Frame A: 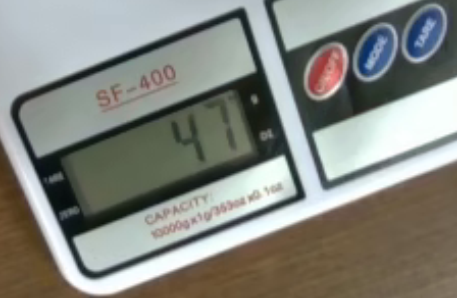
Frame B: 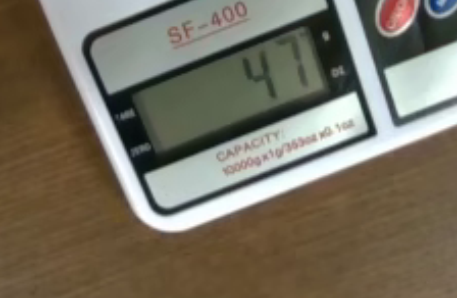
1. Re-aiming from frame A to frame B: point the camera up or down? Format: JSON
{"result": "down"}
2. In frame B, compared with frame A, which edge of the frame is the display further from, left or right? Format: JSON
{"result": "left"}
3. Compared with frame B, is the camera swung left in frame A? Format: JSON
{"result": "no"}
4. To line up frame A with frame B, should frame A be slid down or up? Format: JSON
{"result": "up"}
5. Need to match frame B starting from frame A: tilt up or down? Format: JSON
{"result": "down"}
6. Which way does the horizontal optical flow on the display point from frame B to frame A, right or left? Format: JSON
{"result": "left"}
